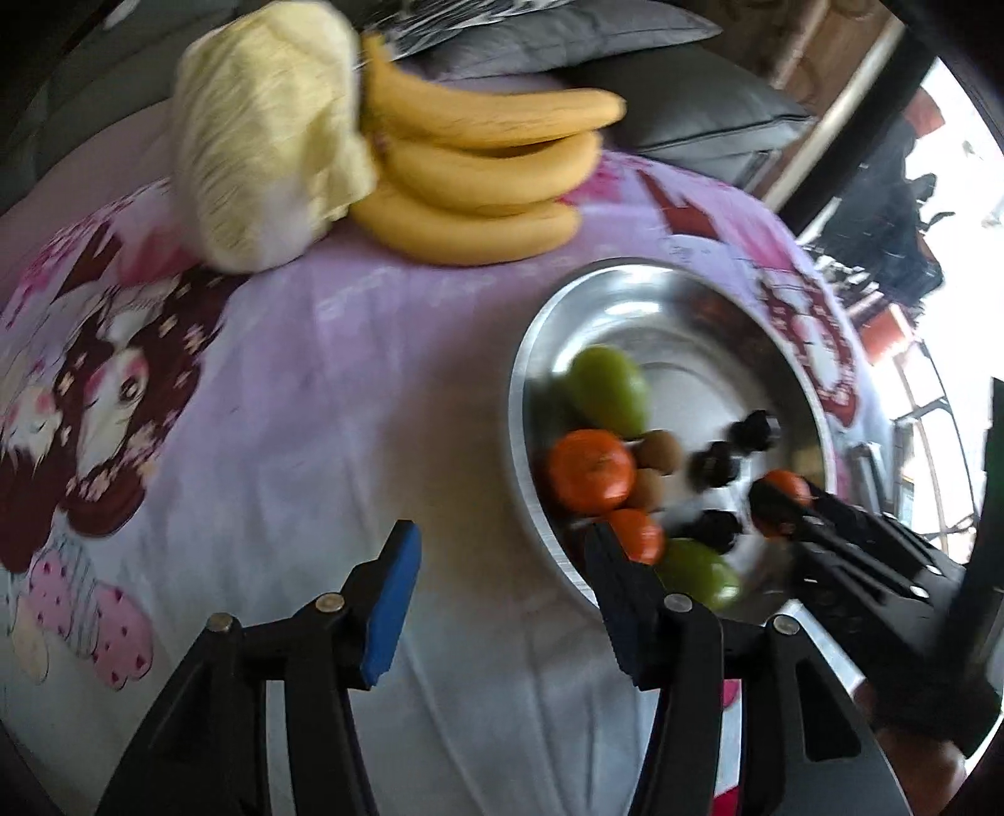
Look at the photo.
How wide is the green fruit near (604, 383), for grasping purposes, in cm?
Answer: About 5.2 centimeters.
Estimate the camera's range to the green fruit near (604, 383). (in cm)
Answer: About 18.1 centimeters.
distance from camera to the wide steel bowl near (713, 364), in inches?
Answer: About 9.5 inches.
